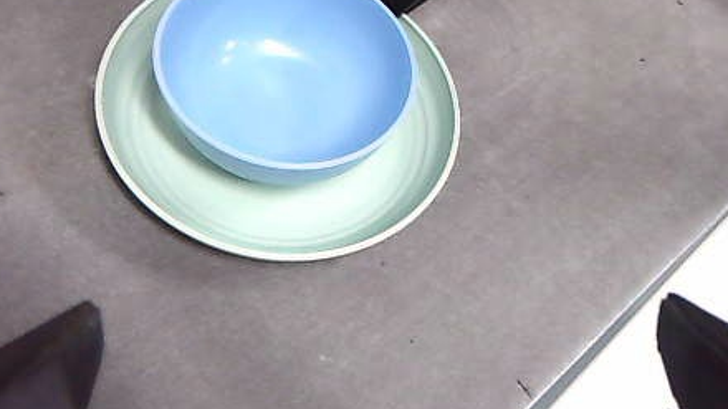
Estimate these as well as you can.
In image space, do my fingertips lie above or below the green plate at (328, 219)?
below
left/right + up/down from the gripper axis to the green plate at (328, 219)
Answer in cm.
3 to the left, 11 down
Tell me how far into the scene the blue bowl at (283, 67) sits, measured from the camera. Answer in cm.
45
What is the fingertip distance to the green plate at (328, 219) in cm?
28
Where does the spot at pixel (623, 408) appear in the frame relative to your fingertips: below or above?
below
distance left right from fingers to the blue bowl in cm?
6 to the left
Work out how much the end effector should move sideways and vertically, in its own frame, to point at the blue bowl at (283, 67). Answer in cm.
6 to the left, 5 down
